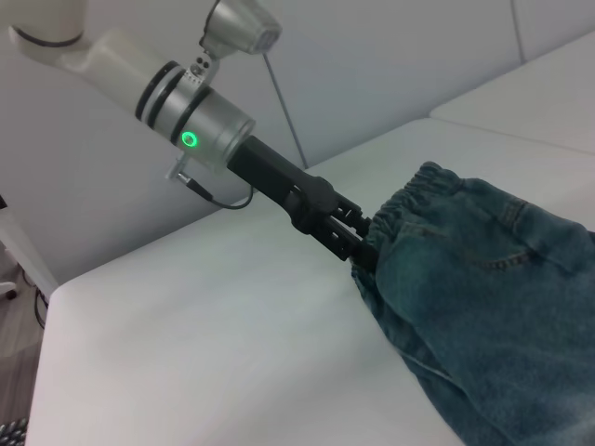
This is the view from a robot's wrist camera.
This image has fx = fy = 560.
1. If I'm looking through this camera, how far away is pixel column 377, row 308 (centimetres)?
Relative to the camera, pixel column 377, row 308 sits at a depth of 45 centimetres.
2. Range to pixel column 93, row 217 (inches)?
In this image, the depth of pixel column 93, row 217 is roughly 31 inches.
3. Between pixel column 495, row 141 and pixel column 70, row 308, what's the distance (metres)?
Straight-line distance, pixel column 495, row 141 to pixel column 70, row 308: 0.55 metres.
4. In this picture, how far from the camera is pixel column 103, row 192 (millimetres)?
The distance from the camera to pixel column 103, row 192 is 770 millimetres.
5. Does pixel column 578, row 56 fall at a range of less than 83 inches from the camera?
yes
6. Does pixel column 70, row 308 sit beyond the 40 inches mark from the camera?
no
